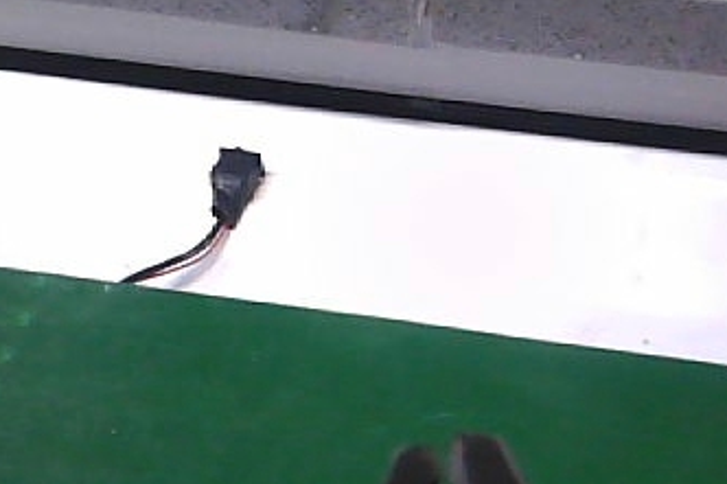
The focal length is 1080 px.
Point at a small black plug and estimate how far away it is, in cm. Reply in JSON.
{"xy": [237, 171], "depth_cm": 50.8}
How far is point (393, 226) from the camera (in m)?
0.496
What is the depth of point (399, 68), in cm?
53.0
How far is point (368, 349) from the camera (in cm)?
36.5
